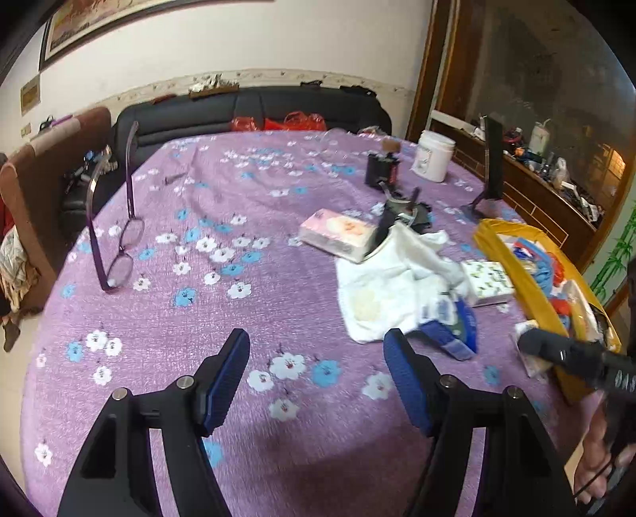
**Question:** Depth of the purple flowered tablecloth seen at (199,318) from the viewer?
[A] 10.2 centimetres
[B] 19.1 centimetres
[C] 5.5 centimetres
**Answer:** [B]

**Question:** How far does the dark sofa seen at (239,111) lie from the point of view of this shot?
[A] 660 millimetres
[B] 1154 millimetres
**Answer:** [B]

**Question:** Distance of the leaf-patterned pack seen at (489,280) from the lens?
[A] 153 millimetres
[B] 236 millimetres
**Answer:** [B]

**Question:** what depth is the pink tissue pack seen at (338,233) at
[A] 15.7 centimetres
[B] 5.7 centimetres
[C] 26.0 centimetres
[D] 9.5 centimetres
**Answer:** [C]

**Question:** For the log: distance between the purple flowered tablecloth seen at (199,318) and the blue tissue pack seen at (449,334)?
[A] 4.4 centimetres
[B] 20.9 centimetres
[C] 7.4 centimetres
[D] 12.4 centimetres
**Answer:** [B]

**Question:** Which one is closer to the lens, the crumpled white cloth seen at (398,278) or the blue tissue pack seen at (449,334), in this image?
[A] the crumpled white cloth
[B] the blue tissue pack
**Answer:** [B]

